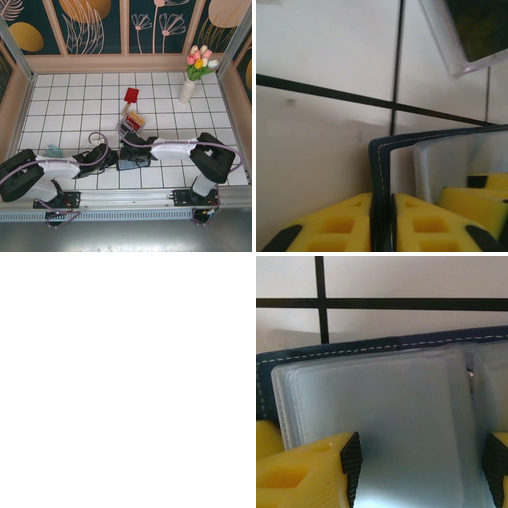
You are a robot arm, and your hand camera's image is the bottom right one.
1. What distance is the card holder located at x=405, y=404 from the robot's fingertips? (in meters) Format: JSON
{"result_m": 0.017}
